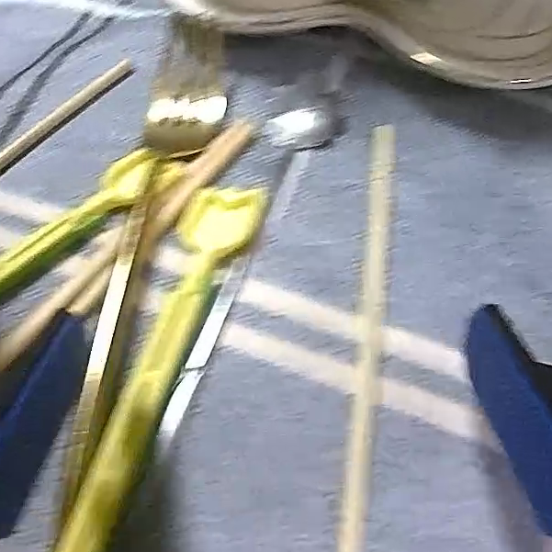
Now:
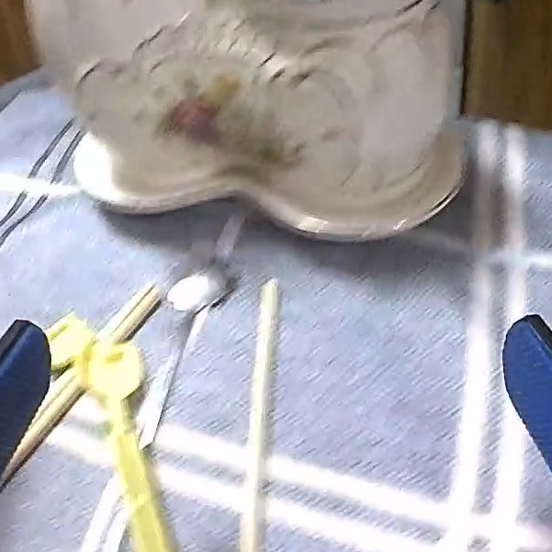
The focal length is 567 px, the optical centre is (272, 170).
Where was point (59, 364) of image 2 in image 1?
[126, 200]
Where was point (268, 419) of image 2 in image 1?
[383, 282]
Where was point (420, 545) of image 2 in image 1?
hidden
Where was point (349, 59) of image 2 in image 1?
out of view
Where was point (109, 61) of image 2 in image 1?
out of view
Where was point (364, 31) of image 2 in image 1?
out of view
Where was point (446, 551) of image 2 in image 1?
out of view
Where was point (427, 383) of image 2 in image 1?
out of view
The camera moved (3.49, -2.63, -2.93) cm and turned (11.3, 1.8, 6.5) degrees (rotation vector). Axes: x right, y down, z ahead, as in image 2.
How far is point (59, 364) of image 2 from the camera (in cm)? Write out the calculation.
In image 1: (126, 200)
Lens distortion: too large to triangulate
Depth by eye ≈ 20.7 cm
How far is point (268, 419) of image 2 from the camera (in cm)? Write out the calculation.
In image 1: (383, 282)
Lens distortion: too large to triangulate
Depth by eye ≈ 18.5 cm
